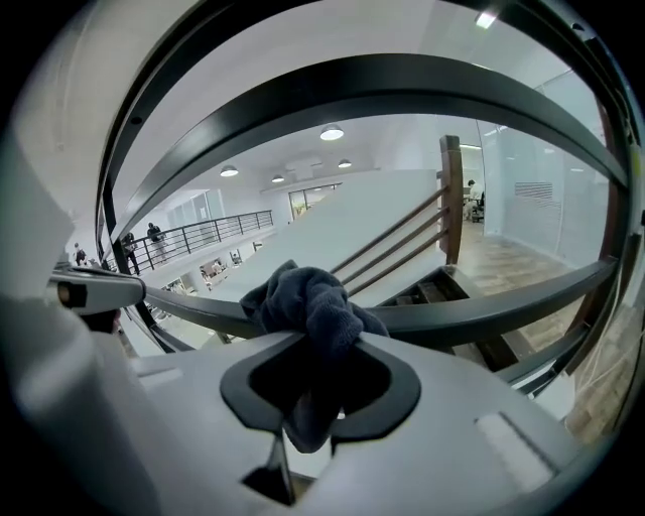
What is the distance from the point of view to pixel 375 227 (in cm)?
144.8

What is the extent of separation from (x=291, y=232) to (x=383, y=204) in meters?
1.015

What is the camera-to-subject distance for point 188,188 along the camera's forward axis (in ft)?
11.957

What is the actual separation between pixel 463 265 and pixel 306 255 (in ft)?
5.502

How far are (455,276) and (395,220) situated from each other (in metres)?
0.750

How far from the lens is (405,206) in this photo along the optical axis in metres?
1.320

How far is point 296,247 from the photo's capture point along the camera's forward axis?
1729 millimetres

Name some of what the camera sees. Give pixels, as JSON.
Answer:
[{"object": "bunched dark grey cloth", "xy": [312, 301]}]

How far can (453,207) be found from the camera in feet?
3.695

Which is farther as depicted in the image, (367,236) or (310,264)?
(310,264)

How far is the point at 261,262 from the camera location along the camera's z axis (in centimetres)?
192.4

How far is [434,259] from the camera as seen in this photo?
137.1cm

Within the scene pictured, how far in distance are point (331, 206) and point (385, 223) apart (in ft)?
1.854

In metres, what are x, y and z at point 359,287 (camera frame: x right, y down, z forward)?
(0.376, 0.353, 1.667)

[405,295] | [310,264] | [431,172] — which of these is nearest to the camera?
[431,172]

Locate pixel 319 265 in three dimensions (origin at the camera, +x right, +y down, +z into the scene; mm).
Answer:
(-64, 106, 1722)

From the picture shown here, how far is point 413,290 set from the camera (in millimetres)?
1425
